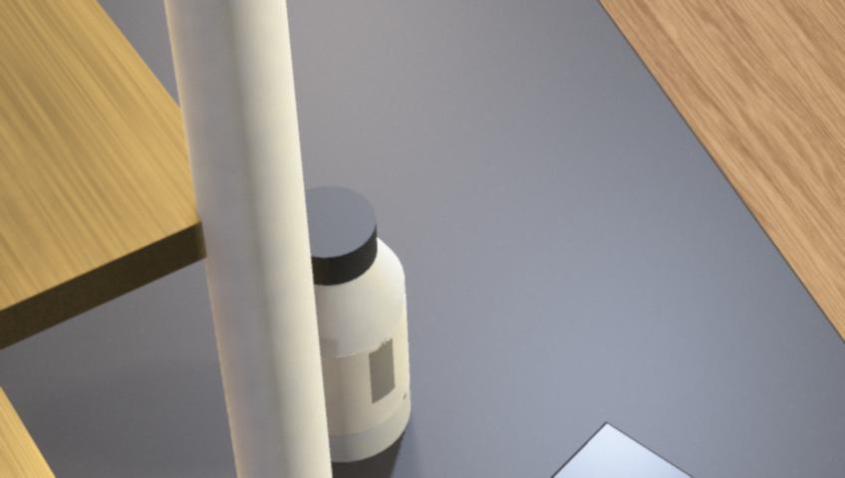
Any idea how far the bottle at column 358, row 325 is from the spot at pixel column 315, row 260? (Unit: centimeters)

roughly 2.8 cm

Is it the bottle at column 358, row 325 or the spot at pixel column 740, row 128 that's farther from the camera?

the spot at pixel column 740, row 128

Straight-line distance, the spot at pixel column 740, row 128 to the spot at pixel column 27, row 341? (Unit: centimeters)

roughly 142.0 cm

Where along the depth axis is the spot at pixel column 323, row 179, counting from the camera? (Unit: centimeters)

roughly 77.5 cm

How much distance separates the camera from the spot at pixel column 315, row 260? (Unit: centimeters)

roughly 62.4 cm

